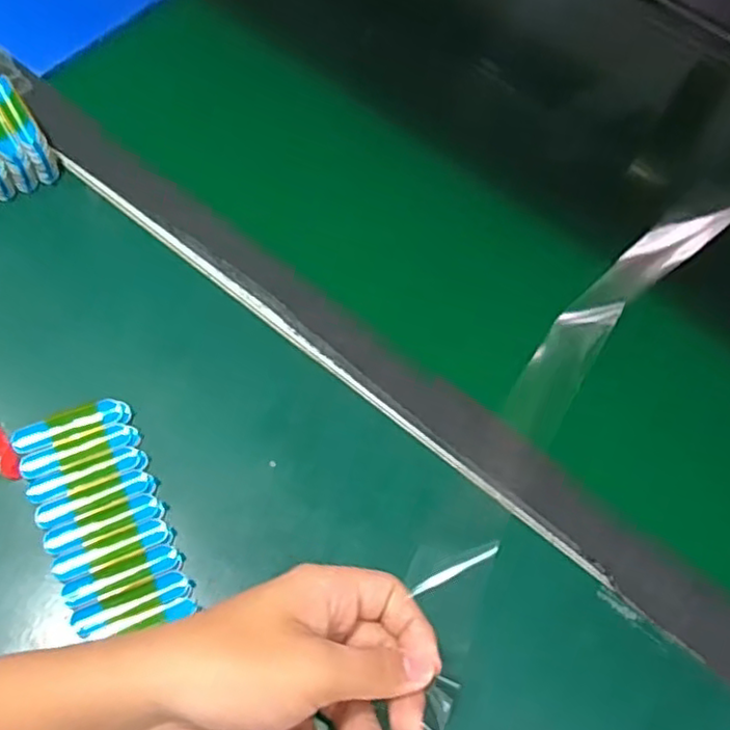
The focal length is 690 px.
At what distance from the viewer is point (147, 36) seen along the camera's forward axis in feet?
2.129

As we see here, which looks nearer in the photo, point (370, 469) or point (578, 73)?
point (370, 469)

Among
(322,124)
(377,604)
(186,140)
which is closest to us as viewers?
(377,604)

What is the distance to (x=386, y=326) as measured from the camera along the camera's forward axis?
911 millimetres

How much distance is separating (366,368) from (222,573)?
0.150 m

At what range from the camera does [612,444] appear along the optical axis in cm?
81.8

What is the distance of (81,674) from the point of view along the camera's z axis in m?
0.237

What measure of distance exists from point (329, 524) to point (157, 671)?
0.149 meters

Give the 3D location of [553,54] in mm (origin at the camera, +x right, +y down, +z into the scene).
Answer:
(187, -306, 801)

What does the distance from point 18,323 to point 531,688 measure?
36.4 centimetres

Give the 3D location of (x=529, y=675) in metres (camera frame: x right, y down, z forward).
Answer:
(0.085, 0.162, 0.345)

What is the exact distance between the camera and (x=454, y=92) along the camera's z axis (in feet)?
2.688

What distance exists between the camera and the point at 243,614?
25.7cm

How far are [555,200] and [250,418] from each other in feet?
1.920

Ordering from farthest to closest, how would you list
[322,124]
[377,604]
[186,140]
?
1. [322,124]
2. [186,140]
3. [377,604]

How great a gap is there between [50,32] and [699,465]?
0.732m

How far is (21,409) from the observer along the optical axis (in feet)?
1.267

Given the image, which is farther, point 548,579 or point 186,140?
point 186,140

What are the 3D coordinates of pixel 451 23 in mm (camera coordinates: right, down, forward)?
(80, -331, 781)

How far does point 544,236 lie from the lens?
89.1 centimetres

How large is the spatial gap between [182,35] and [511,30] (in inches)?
13.14

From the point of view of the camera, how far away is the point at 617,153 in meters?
0.828

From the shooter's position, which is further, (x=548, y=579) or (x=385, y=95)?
(x=385, y=95)
